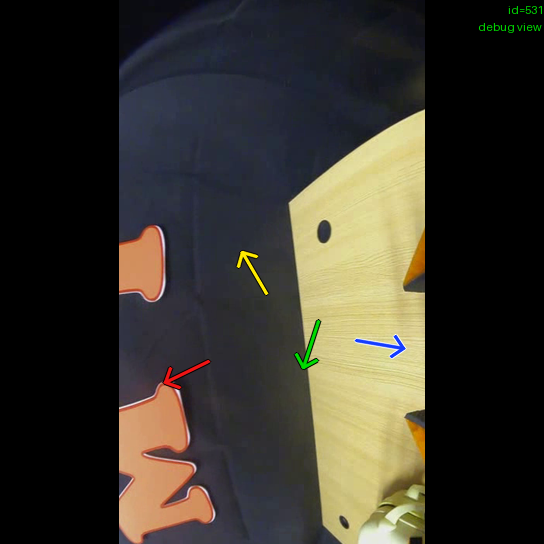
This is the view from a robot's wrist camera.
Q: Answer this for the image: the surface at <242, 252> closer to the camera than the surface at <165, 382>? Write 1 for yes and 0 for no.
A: 0
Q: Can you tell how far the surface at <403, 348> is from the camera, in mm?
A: The surface at <403, 348> sits about 359 millimetres away.
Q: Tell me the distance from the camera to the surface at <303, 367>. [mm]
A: Somewhere near 615 millimetres.
